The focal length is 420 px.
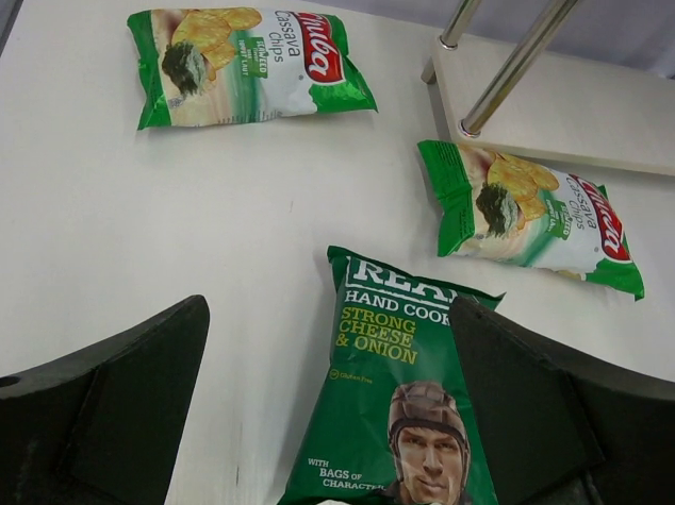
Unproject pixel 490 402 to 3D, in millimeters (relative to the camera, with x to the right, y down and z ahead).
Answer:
(44, 43, 117)

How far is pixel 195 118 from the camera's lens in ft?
1.54

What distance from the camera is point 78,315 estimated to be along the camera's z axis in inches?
14.76

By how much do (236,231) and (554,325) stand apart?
1.279 ft

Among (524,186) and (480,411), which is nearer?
(480,411)

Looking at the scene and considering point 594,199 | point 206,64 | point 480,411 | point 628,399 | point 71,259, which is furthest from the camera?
point 594,199

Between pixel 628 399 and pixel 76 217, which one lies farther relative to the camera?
pixel 76 217

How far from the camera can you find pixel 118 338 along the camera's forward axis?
10.3cm

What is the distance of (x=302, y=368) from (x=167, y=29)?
398 millimetres

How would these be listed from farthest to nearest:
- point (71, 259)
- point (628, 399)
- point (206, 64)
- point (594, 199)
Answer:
1. point (594, 199)
2. point (206, 64)
3. point (71, 259)
4. point (628, 399)

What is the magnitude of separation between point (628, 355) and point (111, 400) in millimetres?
592

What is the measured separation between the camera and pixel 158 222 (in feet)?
1.42

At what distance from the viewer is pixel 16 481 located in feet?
0.21

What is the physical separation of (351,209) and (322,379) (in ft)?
0.67

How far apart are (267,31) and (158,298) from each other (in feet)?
1.06

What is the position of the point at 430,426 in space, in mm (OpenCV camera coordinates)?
(77, 145, 342)

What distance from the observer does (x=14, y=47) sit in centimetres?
48.5

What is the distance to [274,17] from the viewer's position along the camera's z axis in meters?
0.49

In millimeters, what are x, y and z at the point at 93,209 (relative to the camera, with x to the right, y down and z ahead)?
(-250, -43, 422)

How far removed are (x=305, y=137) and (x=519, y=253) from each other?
29.5 centimetres

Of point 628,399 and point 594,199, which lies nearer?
point 628,399

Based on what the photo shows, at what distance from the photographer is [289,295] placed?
0.43 m

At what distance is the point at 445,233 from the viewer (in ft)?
1.48
